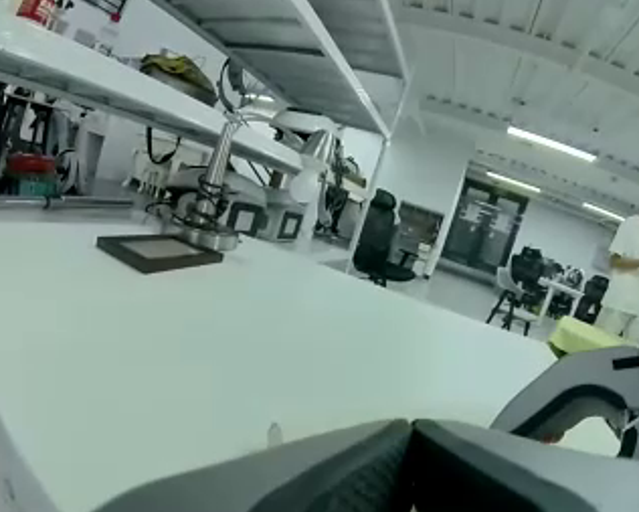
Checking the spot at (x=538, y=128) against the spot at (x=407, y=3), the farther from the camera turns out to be the spot at (x=538, y=128).
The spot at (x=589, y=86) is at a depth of 1.99 m.
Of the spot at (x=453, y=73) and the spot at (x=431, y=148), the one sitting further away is the spot at (x=431, y=148).
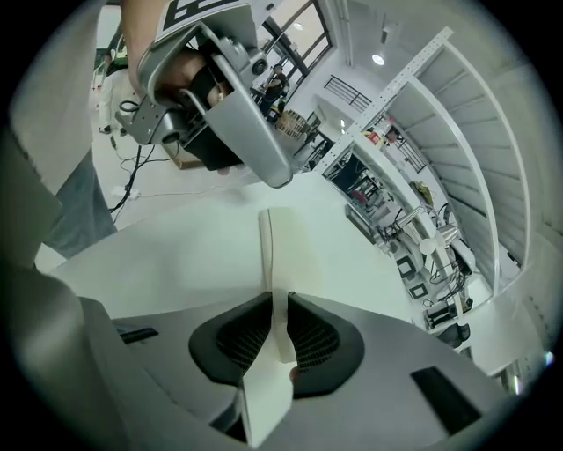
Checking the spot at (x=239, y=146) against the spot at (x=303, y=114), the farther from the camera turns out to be the spot at (x=303, y=114).
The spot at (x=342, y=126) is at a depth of 4.44 m.
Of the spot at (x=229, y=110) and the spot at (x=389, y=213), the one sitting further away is the spot at (x=389, y=213).
